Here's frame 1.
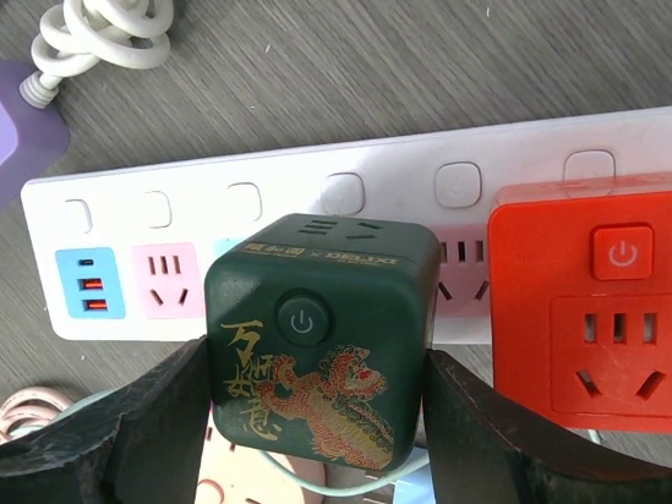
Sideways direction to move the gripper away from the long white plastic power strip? Right
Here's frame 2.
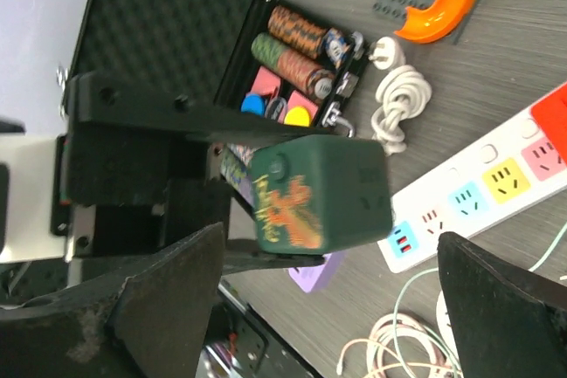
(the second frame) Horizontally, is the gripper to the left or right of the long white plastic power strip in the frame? Left
